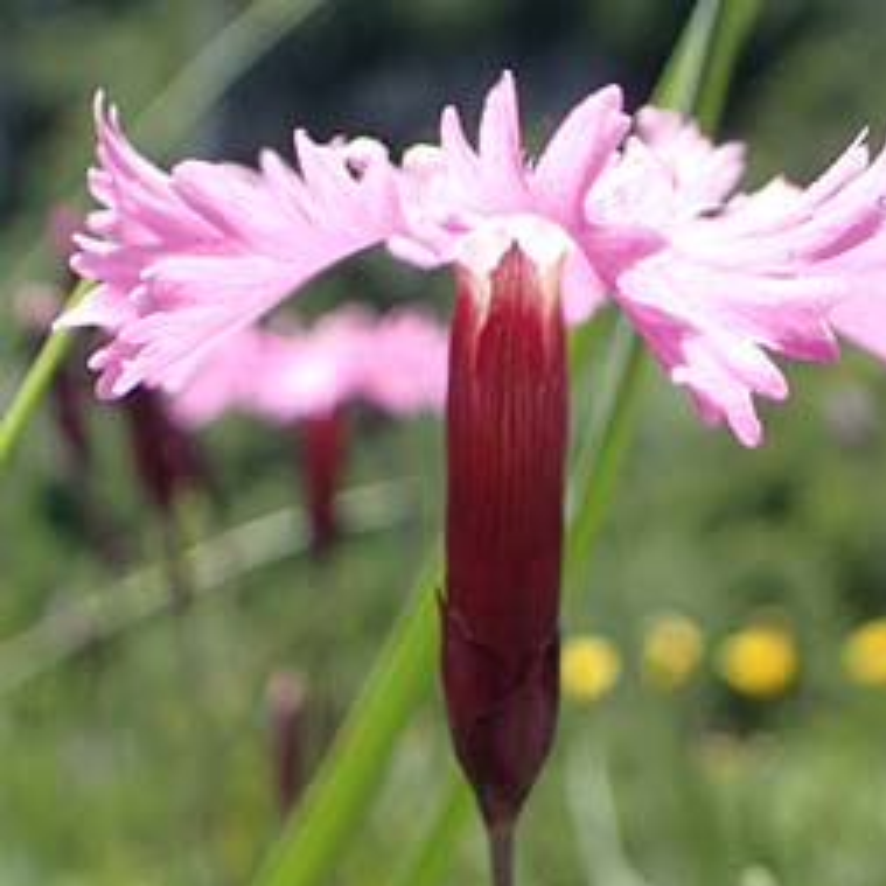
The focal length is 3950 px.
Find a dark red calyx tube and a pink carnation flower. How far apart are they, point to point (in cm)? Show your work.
Dark red calyx tube: pixel (506, 527), depth ≈ 14.0 cm
Pink carnation flower: pixel (562, 222), depth ≈ 13.5 cm
Difference in the image plane ≈ 1.0 cm
Depth difference = 14.0 - 13.5 = 0.5 cm
Distance = sqrt(difference in the image plane^2 + depth difference^2) = sqrt(1.0^2 + 0.5^2) = 1.1 cm
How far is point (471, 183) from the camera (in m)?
0.136
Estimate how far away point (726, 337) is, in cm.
13.3
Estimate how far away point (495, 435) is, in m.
0.140
